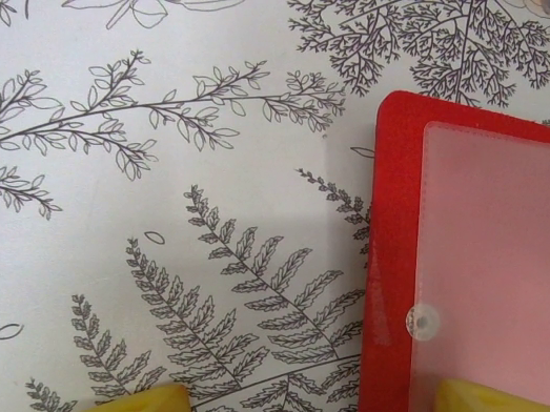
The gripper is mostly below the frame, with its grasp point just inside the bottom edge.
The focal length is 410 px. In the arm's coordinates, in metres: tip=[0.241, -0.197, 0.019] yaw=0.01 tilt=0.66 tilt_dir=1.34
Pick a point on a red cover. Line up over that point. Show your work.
Red cover: pixel (405, 112)
Spot straight below the gripper: (308, 398)
Gap right in the picture: about 0.021 m
Gap up in the picture: about 0.067 m
Picture right, in the arm's axes = (cos(yaw), sin(yaw)) = (cos(0.01), sin(0.01)) = (1.000, 0.010)
Picture up, in the arm's axes = (-sin(yaw), cos(yaw)) = (-0.010, 1.000)
Move = gap right * picture right + gap up * picture up = 0.021 * (1.000, 0.010) + 0.067 * (-0.010, 1.000) = (0.020, 0.067) m
New position = tip + move = (0.241, -0.197) + (0.020, 0.067) = (0.261, -0.130) m
Distance to move = sqrt(0.020^2 + 0.067^2) = 0.070 m
Lined up to begin with (within 0.02 m)? 0.070 >= 0.02, so no
